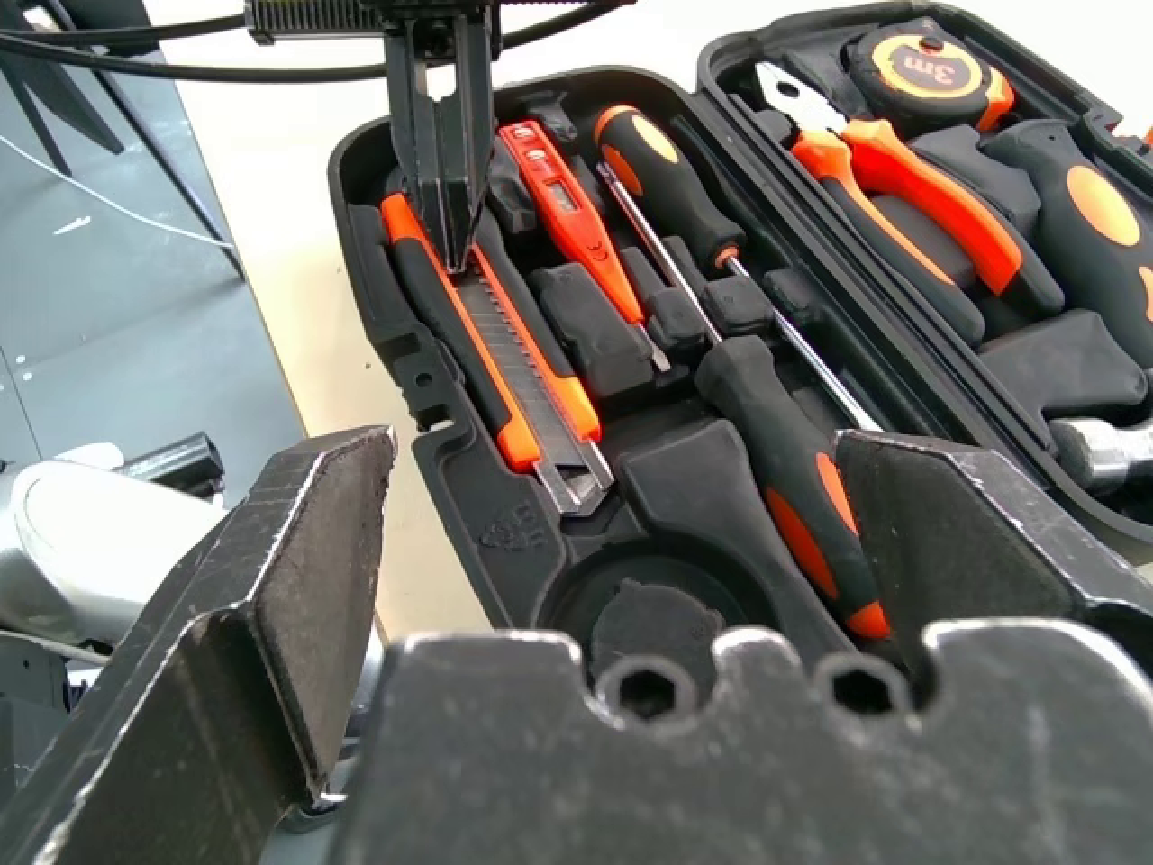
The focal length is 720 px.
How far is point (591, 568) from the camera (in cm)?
18.4
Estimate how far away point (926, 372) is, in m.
0.208
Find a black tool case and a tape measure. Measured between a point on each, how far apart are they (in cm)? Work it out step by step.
Black tool case: pixel (667, 568), depth ≈ 18.6 cm
Tape measure: pixel (923, 81), depth ≈ 28.5 cm
Gap across the image ≈ 20.9 cm
Depth gap = 28.5 − 18.6 = 9.9 cm
Straight-line distance = √(gap across the image² + depth gap²) = √(20.9² + 9.9²) = 23.1 cm
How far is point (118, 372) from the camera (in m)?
1.221
